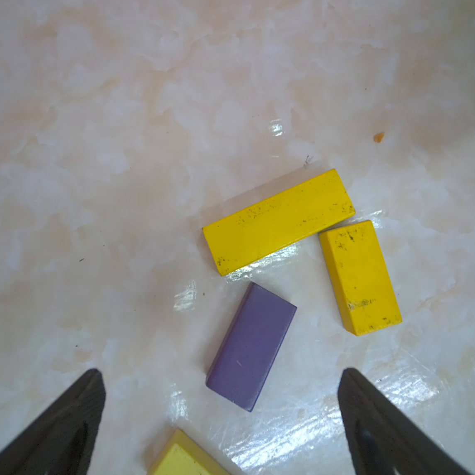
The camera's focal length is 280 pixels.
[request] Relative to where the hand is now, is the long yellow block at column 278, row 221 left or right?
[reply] Right
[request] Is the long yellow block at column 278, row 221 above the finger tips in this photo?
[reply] Yes
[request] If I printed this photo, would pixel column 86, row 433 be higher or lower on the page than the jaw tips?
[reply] Lower
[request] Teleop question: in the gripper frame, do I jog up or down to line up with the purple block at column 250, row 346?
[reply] Down
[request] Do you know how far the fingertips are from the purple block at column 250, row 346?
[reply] 2.6 inches
